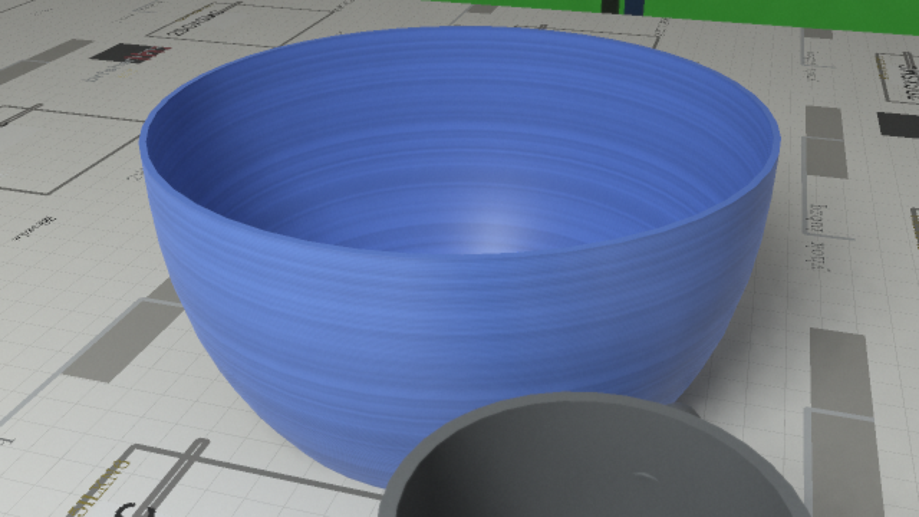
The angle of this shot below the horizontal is 29°.
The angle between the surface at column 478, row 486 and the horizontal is 90°.
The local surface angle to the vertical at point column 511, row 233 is 31°.
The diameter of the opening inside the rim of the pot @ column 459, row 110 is 20 centimetres.
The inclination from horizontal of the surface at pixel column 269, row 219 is 72°.
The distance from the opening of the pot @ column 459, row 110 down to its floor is 10 centimetres.
